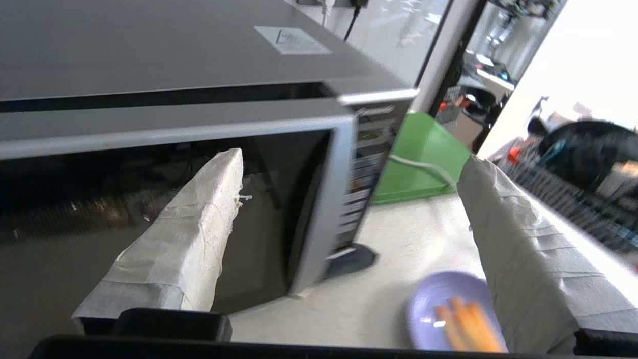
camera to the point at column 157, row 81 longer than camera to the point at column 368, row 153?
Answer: no
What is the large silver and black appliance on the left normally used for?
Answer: It is a microwave, normally used for heating food.
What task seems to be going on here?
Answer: The gripper seems to be opening or closing the microwave door, perhaps to heat the food on the counter.
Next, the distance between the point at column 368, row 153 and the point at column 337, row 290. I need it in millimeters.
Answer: 225 mm
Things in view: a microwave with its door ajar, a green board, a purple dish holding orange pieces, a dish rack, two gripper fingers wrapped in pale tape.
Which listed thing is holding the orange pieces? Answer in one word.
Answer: Dish
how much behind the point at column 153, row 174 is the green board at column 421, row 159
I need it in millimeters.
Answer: 530 mm
